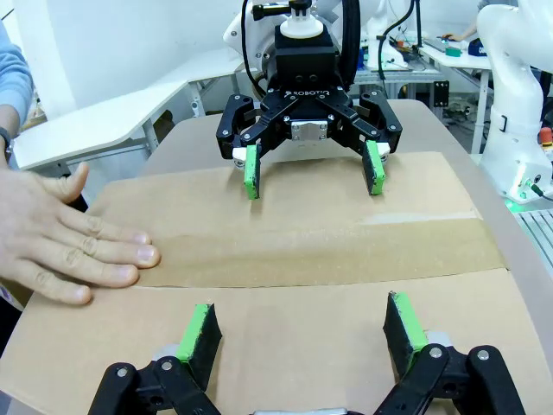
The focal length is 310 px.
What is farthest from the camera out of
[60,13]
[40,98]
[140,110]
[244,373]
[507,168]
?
[40,98]

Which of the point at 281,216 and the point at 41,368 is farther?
the point at 281,216

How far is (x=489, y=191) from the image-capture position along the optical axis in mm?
371

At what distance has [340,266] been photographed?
182 millimetres

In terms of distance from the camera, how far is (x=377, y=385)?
11.3cm

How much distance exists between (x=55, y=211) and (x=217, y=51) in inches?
99.01

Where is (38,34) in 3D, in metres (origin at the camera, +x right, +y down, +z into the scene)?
(-1.288, -0.962, 1.132)

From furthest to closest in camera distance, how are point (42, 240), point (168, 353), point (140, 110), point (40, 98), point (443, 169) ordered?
point (40, 98)
point (140, 110)
point (443, 169)
point (42, 240)
point (168, 353)

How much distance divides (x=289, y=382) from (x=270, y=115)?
7.75 inches

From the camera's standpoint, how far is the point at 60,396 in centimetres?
11.6

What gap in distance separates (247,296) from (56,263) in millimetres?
142

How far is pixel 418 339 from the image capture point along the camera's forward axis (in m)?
0.098

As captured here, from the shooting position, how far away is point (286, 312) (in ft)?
0.499

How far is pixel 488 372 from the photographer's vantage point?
7.3 cm

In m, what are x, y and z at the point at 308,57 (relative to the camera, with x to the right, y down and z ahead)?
(0.026, -0.125, 0.232)

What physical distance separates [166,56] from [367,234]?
2.793 m

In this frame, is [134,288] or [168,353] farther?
[134,288]

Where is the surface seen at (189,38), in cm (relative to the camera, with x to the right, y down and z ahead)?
(-86.3, -172.3, 270.5)

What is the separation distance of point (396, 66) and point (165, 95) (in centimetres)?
110.1

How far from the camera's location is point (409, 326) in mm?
105

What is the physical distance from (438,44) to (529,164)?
1.619m

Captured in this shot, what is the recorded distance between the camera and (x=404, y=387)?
7.5cm

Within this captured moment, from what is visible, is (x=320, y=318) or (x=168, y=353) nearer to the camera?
(x=168, y=353)
